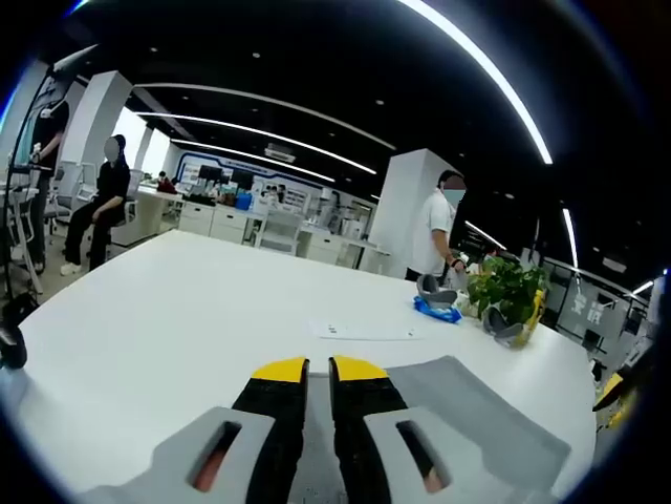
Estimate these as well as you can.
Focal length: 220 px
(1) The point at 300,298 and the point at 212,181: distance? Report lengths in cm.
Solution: 572 cm
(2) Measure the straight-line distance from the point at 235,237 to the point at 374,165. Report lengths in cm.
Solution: 415 cm
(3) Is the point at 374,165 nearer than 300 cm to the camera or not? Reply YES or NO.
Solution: NO
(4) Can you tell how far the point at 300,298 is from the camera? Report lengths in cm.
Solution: 52 cm
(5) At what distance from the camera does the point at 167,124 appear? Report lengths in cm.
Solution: 424 cm
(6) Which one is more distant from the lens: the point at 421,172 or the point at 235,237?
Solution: The point at 421,172
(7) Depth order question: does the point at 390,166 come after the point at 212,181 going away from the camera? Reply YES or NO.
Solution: NO
